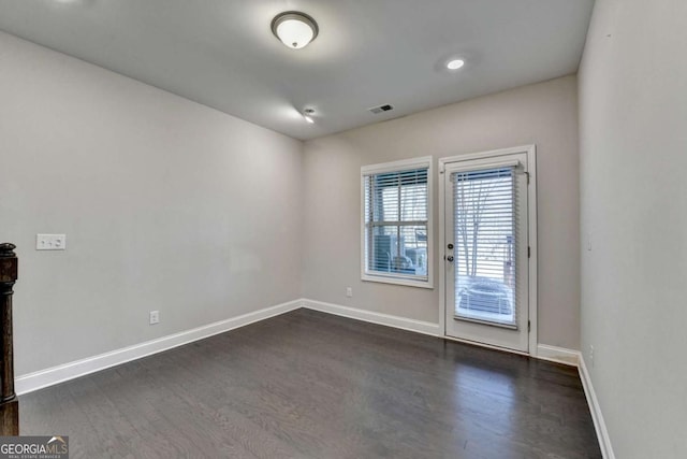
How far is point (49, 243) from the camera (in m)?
2.383
